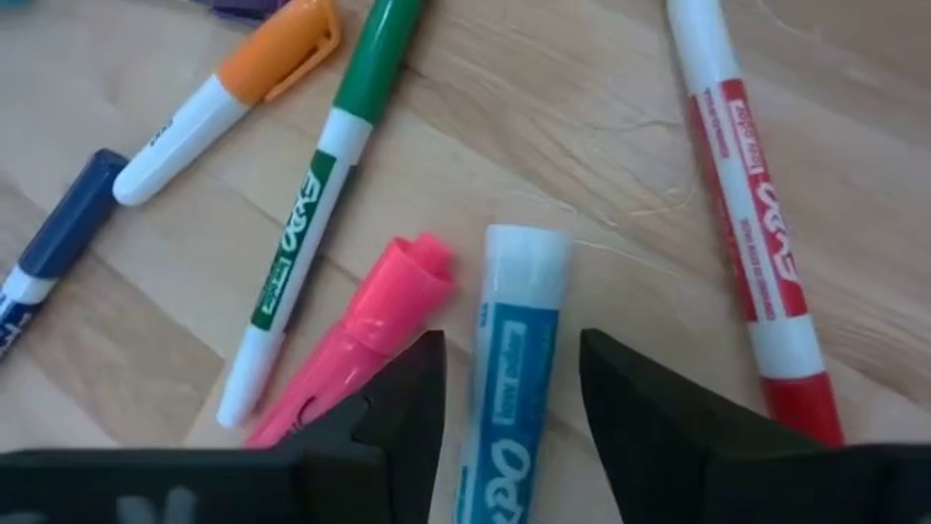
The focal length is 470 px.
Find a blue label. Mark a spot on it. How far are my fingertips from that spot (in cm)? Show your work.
Where the fingertips would meet: pixel (511, 344), depth ≈ 10.9 cm
Blue label: pixel (512, 363), depth ≈ 9.6 cm
Ahead = object depth − fingertip depth = 9.6 − 10.9 = -1.3 cm
Right of the fingertips ≈ -0.1 cm
Down from the fingertips ≈ 0.2 cm
Total distance = √(ahead² + right² + down²) = √((-1.3)² + (-0.1)² + 0.2²) = 1.3 cm
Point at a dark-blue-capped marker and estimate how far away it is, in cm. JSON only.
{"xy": [60, 232], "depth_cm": 14.3}
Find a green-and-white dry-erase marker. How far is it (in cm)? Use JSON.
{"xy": [314, 204], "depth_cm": 11.8}
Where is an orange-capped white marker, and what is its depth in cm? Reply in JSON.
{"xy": [226, 95], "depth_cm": 12.6}
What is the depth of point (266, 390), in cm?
13.2
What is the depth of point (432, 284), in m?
0.107
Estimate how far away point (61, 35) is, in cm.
15.5
